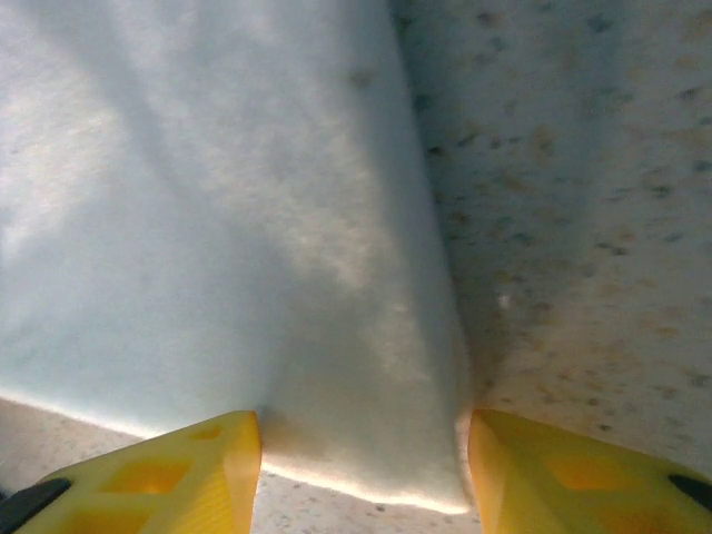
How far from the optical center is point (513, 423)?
0.081 m

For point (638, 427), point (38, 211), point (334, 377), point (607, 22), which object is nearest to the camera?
point (607, 22)

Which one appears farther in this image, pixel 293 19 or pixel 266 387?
pixel 266 387

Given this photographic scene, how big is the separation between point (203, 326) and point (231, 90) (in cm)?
5.9

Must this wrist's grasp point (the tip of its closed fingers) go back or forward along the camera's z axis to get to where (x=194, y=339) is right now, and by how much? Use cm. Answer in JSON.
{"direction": "forward", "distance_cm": 2.1}

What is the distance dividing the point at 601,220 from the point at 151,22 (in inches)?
3.43

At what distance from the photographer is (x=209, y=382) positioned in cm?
11.7

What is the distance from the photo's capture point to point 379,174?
0.077 meters

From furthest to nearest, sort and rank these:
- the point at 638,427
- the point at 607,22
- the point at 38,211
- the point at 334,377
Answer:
1. the point at 38,211
2. the point at 334,377
3. the point at 638,427
4. the point at 607,22

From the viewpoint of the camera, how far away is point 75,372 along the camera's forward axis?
0.140 meters

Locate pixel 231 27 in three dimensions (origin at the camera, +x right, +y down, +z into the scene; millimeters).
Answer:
(-22, -43, 76)

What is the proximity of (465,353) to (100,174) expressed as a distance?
0.096 meters

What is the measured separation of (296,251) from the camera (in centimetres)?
9.0

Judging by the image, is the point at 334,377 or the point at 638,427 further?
the point at 334,377

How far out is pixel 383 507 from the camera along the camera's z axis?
12.1 cm

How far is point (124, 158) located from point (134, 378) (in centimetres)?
6.6

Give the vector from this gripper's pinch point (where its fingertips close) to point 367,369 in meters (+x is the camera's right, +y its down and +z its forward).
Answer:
(0.001, -0.013, 0.002)

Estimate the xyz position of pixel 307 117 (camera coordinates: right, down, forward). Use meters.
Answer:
(-0.009, -0.028, 0.078)

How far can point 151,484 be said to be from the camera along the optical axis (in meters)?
0.073

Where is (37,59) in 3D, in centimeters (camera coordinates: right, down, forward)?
(-7.3, -4.8, 9.8)

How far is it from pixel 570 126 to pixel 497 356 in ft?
0.143

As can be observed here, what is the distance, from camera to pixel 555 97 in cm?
6.2

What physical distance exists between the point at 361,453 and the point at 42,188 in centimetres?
10.8

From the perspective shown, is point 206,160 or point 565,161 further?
point 206,160

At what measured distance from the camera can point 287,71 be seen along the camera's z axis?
7.6cm

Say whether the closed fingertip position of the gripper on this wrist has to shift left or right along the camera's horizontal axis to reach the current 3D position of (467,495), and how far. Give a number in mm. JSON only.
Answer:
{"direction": "right", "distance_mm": 24}

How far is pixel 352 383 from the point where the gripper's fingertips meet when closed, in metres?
0.011
